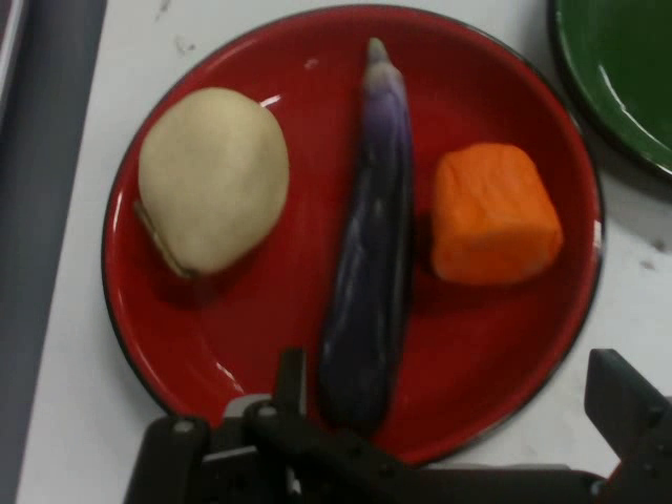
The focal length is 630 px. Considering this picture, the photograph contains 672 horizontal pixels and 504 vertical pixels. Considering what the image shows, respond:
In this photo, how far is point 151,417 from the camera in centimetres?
32.4

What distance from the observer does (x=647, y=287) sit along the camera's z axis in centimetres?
30.4

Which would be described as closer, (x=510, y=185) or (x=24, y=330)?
(x=510, y=185)

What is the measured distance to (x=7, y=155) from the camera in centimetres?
43.3

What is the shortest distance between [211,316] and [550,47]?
221 mm

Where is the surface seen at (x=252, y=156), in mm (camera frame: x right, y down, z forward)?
(-39, -44, 298)

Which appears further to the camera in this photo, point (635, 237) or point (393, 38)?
point (393, 38)

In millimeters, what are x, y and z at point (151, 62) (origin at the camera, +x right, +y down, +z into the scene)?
(-116, -118, 400)

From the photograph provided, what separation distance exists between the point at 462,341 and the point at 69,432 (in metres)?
0.20

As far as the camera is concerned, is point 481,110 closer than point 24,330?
Yes

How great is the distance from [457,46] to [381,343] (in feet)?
0.53

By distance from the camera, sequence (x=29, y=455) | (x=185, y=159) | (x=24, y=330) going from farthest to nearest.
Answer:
(x=24, y=330) → (x=29, y=455) → (x=185, y=159)

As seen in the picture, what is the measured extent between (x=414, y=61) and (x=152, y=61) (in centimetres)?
16.7

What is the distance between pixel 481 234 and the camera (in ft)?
0.88

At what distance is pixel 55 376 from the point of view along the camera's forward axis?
1.120 ft

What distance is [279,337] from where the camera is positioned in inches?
12.75

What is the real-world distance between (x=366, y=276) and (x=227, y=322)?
8.6 centimetres

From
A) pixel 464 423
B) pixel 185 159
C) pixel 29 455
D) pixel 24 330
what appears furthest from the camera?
pixel 24 330

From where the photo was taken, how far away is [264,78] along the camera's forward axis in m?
0.36

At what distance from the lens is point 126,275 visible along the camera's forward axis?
31.8 centimetres

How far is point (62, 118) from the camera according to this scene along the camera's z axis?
1.404 ft

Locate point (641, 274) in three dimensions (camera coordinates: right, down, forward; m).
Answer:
(0.145, 0.011, 0.307)

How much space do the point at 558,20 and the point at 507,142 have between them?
64mm
